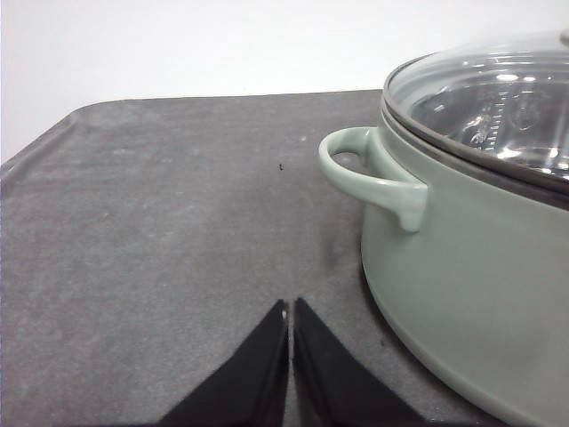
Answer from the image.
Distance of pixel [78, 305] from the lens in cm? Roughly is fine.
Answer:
30 cm
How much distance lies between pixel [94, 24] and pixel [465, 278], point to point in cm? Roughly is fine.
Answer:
71 cm
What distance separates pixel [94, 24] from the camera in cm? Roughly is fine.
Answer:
66 cm
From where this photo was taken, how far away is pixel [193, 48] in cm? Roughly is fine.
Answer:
68 cm
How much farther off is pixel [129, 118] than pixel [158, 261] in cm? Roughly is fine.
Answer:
31 cm
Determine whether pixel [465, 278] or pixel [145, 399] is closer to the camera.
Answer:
pixel [465, 278]
